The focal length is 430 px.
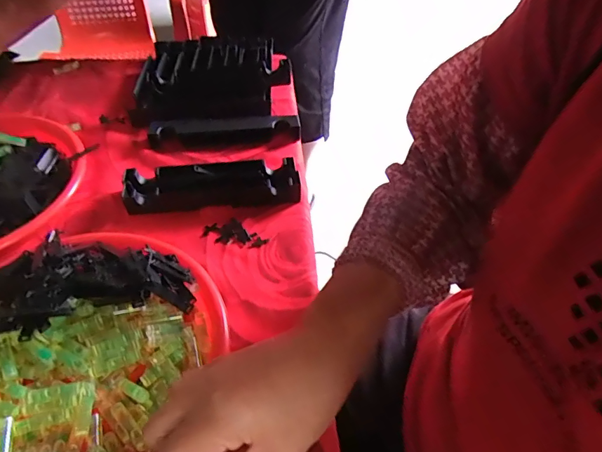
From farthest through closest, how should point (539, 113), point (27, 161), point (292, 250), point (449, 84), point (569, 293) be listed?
point (27, 161), point (292, 250), point (449, 84), point (539, 113), point (569, 293)

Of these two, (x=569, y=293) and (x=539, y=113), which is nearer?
(x=569, y=293)

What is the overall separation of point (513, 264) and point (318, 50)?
777 millimetres

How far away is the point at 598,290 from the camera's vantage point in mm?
209

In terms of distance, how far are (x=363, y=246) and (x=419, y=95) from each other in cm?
14.2

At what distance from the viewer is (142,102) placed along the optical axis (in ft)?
1.91

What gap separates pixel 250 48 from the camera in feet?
2.46

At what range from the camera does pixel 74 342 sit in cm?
36.6

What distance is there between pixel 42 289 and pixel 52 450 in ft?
0.42

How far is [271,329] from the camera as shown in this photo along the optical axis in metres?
0.39

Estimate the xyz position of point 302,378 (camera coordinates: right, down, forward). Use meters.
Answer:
(0.001, 0.087, 0.247)

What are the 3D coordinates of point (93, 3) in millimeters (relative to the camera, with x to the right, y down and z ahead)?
(-485, -519, 1010)

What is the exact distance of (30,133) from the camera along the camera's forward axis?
0.54 meters

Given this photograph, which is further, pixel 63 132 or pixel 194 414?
pixel 63 132

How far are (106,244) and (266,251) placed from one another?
15.7 centimetres

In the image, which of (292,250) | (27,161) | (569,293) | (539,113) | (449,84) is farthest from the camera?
(27,161)

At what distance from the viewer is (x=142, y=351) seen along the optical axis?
36.6 centimetres

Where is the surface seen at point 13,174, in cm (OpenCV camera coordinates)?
(-33.6, -6.0, 50.5)

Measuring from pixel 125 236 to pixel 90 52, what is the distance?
3.021 ft

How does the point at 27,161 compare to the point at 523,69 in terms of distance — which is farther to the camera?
the point at 27,161

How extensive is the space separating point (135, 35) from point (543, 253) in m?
1.20

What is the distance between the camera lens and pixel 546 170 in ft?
0.76

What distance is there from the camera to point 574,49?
22.6 cm
